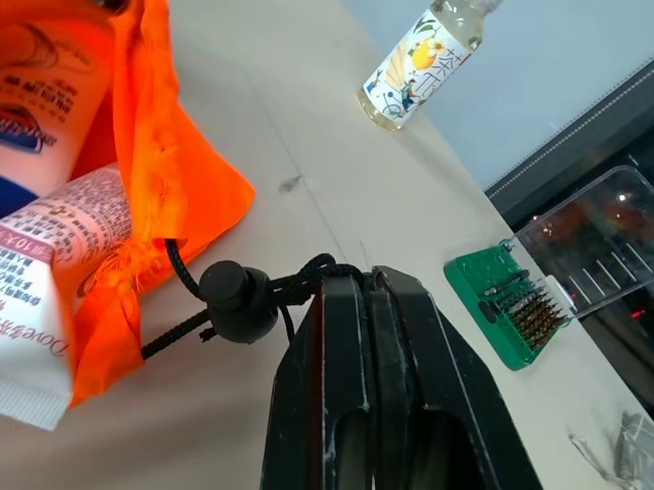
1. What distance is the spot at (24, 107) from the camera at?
Looks like 14.8 cm.
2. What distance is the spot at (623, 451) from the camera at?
Looks like 35.5 cm.
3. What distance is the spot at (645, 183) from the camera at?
Looks like 38.1 cm.
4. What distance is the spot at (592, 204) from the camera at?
Looks like 41.0 cm.
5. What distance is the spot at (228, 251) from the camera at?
Looks like 21.3 cm.
